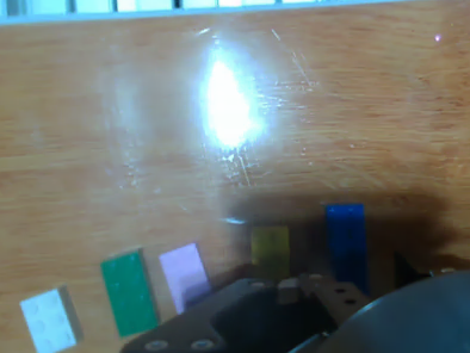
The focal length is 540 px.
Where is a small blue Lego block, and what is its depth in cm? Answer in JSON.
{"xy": [346, 222], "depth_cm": 23.6}
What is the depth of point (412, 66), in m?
0.248
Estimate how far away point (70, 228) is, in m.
0.236
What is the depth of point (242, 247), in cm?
23.9
